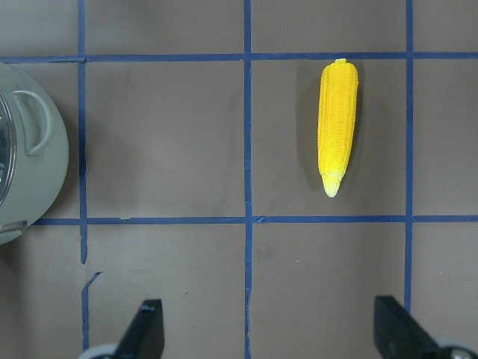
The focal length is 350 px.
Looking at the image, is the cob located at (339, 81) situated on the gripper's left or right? Right
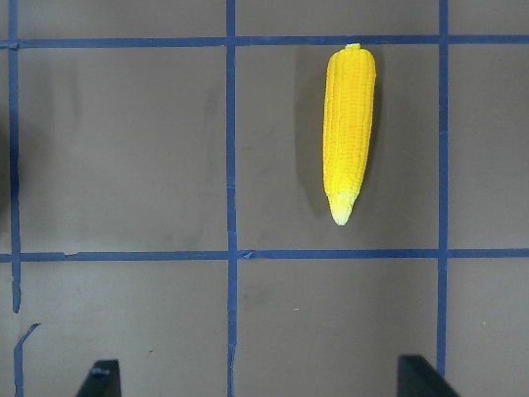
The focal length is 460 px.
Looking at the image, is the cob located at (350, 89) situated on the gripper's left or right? Right
